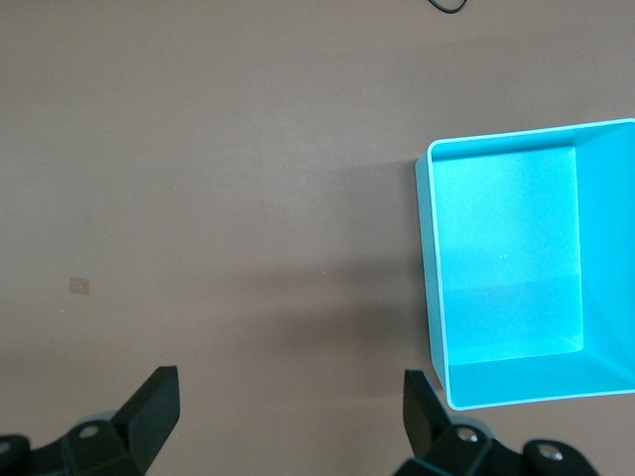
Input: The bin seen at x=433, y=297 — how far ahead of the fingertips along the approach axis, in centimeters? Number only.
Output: 32
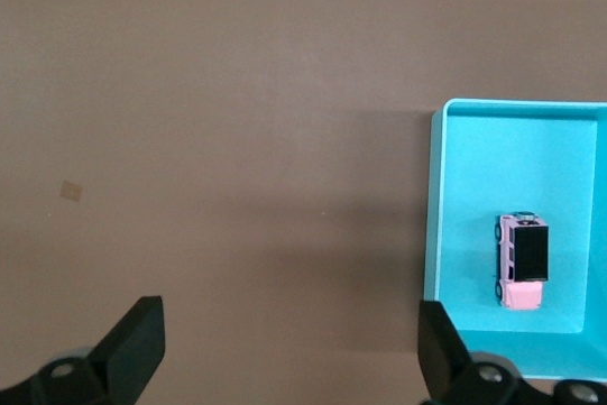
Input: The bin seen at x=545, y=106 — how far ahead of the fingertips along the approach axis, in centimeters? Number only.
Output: 32
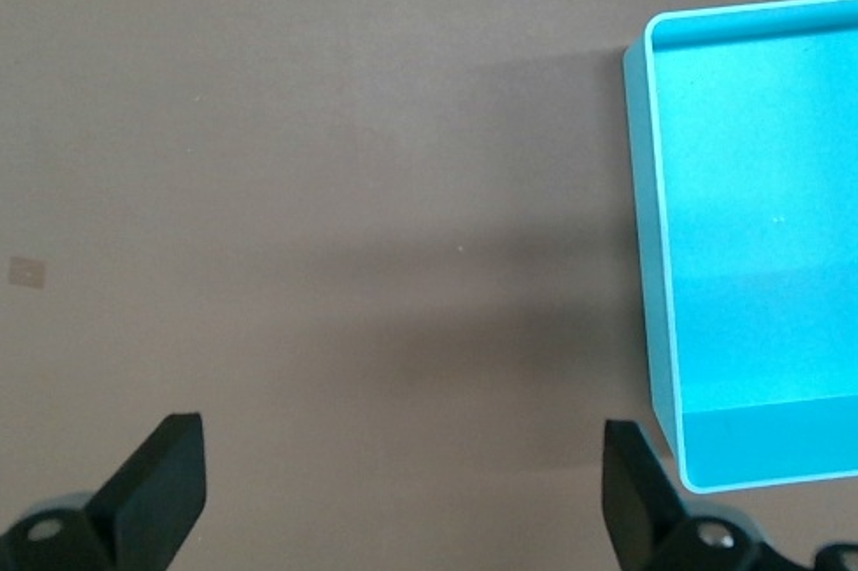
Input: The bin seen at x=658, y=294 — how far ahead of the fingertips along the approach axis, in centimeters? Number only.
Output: 31
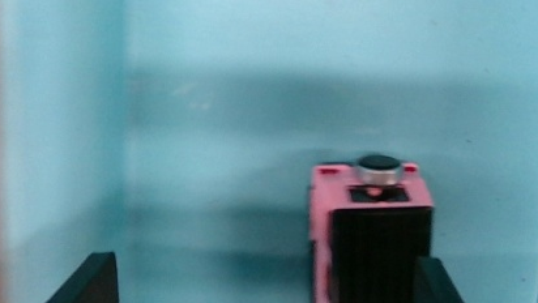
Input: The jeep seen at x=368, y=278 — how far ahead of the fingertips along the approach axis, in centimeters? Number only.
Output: 4
